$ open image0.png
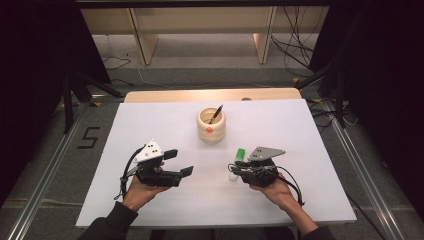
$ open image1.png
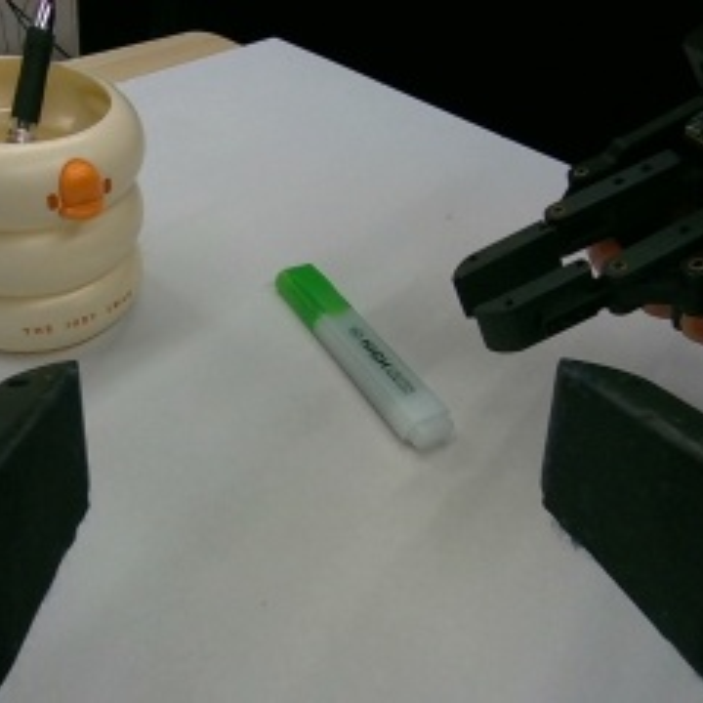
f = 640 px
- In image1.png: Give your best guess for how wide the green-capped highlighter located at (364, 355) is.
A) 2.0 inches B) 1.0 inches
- B) 1.0 inches
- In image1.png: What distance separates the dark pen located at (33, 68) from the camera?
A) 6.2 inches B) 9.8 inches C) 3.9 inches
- B) 9.8 inches
